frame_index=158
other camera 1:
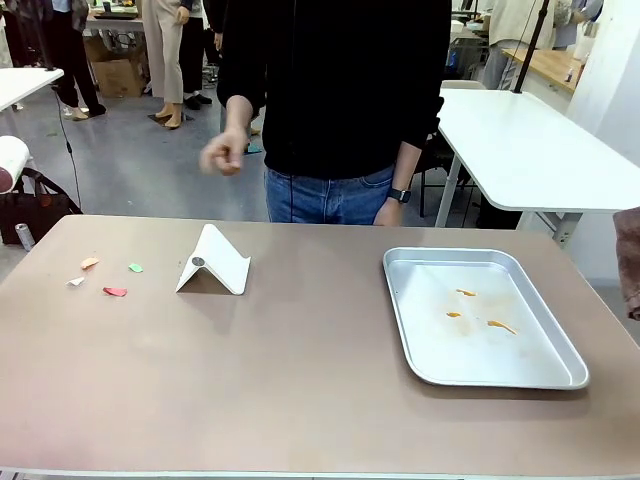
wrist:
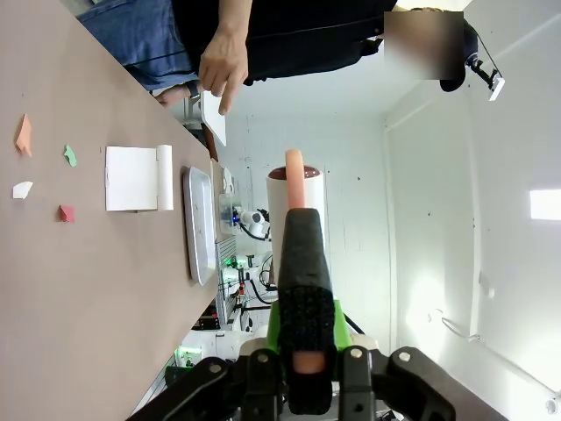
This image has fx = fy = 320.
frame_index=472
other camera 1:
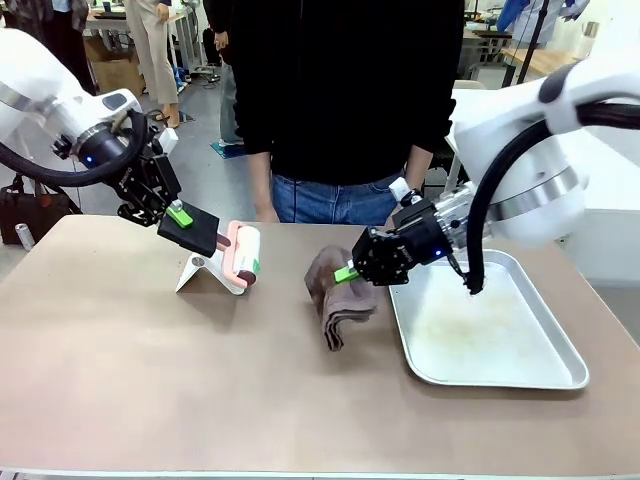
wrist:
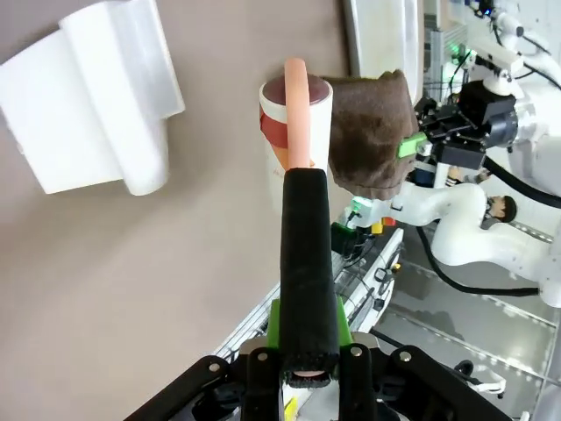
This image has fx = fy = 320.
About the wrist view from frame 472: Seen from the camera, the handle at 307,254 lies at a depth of 11.2 centimeters.
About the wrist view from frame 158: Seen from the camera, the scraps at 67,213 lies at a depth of 33.9 centimeters.
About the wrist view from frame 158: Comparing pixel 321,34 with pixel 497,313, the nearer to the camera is pixel 321,34.
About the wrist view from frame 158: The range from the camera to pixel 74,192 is 35.7 centimeters.
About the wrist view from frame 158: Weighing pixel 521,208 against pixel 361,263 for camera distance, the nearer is pixel 521,208.
